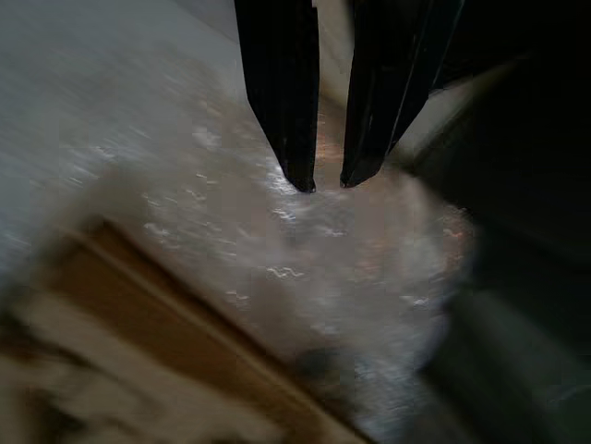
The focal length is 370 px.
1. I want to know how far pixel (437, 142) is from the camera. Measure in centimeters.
I'd say 95.9 centimeters.
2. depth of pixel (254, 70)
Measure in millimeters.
Close to 74 millimeters.
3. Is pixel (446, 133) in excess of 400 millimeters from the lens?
yes
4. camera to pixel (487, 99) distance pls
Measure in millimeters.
I'd estimate 926 millimeters.
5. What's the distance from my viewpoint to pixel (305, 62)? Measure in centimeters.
Roughly 6.9 centimeters.
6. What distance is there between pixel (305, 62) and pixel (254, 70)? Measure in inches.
About 0.4 inches apart.
